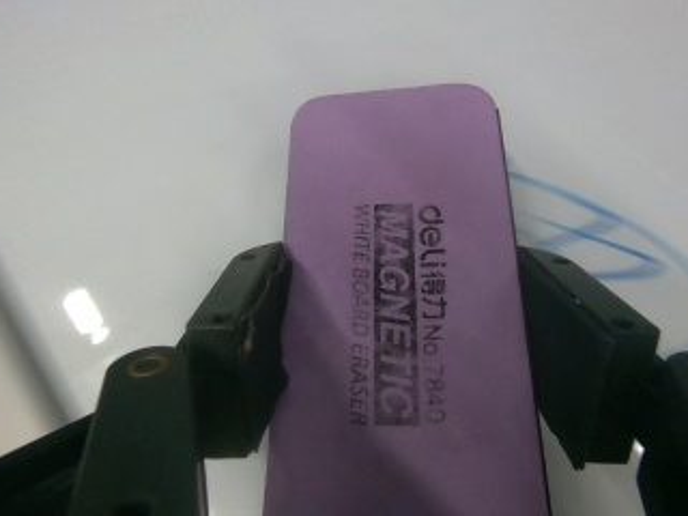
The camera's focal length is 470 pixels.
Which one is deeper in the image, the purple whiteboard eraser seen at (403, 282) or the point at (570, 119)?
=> The point at (570, 119)
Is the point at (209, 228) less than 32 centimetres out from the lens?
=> Yes
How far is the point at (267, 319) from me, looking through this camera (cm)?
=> Roughly 7.7 centimetres
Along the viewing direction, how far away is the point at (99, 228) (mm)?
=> Roughly 144 millimetres
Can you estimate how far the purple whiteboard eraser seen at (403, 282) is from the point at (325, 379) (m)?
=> Roughly 0.022 metres
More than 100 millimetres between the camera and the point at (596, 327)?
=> No
